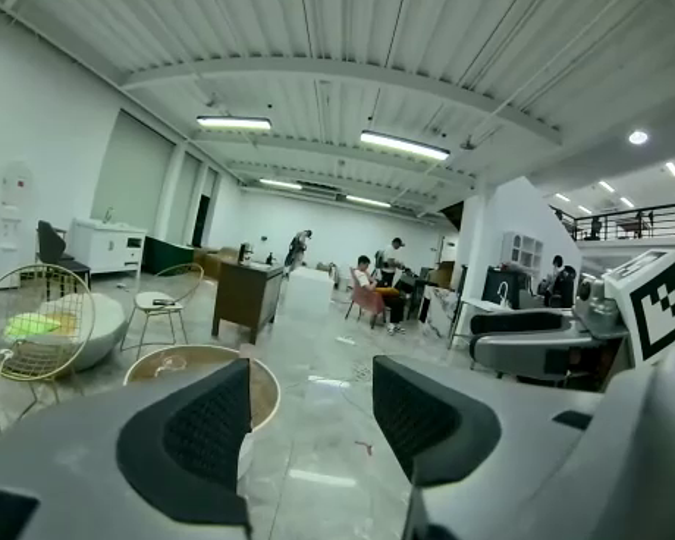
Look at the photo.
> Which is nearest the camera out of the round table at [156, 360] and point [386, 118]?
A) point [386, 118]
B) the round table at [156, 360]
B
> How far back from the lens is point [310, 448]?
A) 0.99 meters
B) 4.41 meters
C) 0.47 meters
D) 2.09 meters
A
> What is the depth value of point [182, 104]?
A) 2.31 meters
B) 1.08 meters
A
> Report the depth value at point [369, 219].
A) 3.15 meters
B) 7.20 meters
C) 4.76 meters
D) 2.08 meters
C
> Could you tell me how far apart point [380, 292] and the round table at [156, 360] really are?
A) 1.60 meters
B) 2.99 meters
B
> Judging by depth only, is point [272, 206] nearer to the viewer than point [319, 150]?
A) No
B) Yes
A
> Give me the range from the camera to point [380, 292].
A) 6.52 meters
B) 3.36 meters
B
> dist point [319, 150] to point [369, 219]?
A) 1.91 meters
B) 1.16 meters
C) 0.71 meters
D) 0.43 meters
A
